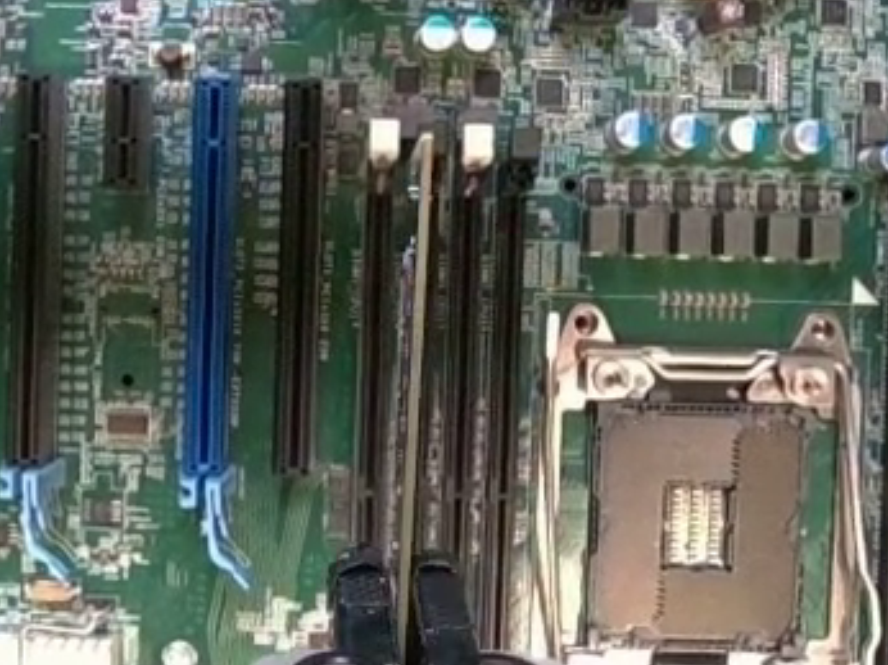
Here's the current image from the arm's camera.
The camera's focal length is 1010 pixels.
**Question:** how far between the empty processor socket near (696, 517) and the motherboard near (109, 347)
Round it. Don't use digits.
**Answer:** Fourteen centimetres

**Question:** For my lab report, what is the width of the empty processor socket near (696, 517)? Round it. Don't use digits.
**Answer:** Five centimetres

